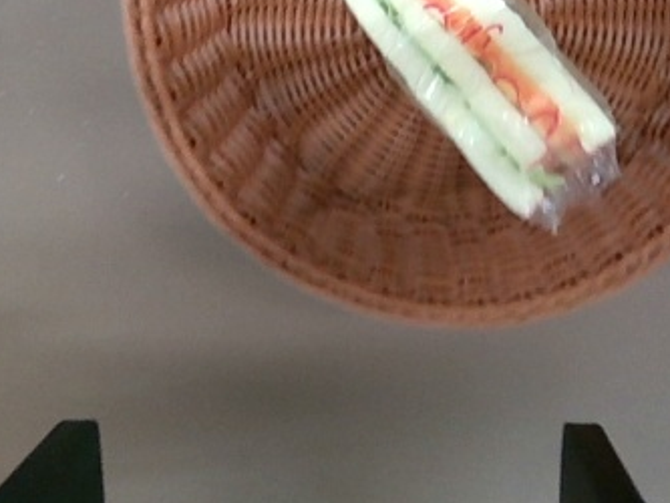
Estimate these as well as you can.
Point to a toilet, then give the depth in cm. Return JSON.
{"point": null, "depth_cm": null}
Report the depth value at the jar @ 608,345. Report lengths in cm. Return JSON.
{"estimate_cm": null}
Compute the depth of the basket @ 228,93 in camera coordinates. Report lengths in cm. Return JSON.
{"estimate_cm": 38.1}
